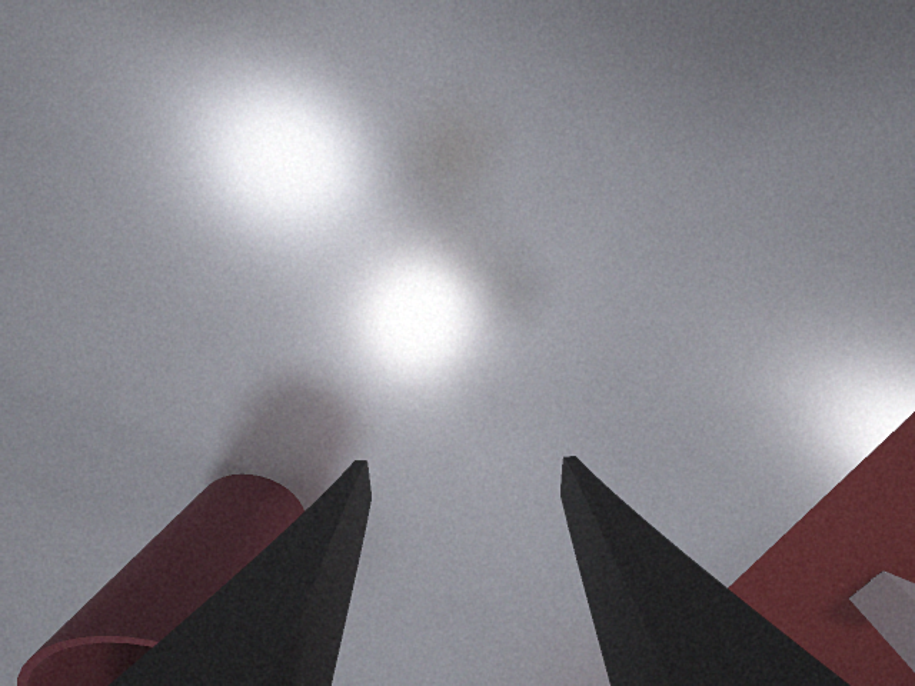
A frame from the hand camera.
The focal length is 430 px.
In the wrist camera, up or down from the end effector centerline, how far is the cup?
down 4.2 centimetres
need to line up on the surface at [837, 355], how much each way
right 15.5 centimetres; up 1.3 centimetres
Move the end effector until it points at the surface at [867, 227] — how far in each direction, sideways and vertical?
right 14.8 centimetres; up 6.4 centimetres
